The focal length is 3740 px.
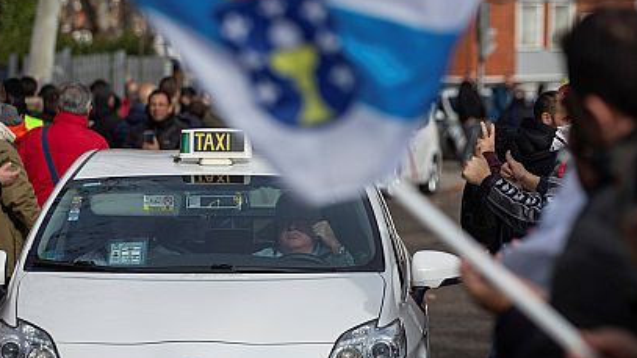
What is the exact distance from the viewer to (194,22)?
20.0 ft

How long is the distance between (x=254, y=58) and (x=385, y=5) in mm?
239

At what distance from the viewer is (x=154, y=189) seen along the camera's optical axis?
16147mm

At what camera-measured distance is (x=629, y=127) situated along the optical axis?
6.88 meters

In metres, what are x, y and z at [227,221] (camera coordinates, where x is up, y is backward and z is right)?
(-0.18, -15.83, -0.38)

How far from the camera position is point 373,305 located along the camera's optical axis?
14.6 meters

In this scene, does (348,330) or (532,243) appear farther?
(348,330)

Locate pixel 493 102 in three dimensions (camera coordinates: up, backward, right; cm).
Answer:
(153, -7484, 350)

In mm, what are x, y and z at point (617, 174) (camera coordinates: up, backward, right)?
(8, -6380, 509)

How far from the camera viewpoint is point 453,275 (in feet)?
50.0

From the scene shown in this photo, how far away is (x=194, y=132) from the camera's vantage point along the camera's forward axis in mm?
16782

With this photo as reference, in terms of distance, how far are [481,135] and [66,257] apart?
177cm

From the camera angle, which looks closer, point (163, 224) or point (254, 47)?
point (254, 47)

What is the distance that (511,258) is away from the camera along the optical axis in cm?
748

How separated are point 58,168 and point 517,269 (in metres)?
15.4

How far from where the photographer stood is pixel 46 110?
1264 inches

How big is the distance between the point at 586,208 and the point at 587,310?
0.23 metres

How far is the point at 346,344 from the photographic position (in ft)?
46.4

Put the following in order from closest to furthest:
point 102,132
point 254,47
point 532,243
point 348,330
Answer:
point 254,47 < point 532,243 < point 348,330 < point 102,132

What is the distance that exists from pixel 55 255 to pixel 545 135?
3.92 metres

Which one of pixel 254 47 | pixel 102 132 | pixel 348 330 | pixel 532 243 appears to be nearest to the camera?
pixel 254 47

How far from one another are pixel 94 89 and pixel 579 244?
104 ft
